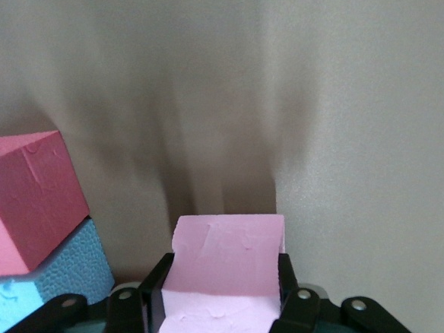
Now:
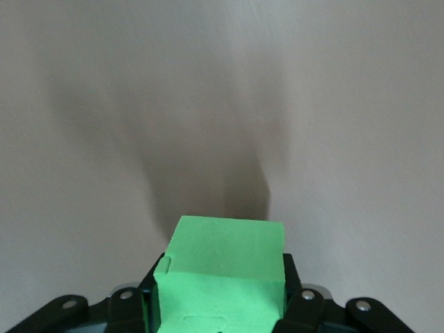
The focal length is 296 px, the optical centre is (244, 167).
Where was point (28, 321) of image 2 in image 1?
on the gripper
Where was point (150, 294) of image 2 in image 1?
on the gripper
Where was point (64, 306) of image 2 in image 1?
on the gripper
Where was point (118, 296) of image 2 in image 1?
on the gripper
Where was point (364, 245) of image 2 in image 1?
out of view
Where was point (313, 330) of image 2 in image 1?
on the gripper
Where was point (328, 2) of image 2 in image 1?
out of view
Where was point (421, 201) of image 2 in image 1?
out of view
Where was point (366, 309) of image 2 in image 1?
on the gripper
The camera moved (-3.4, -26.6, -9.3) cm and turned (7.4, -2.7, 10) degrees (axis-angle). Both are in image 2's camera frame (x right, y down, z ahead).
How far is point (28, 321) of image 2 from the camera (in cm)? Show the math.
In image 1: it moves with the camera, so can't triangulate
Depth by eye ≈ 9.7 cm
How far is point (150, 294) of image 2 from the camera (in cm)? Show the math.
In image 1: it moves with the camera, so can't triangulate
Depth by eye ≈ 12.1 cm
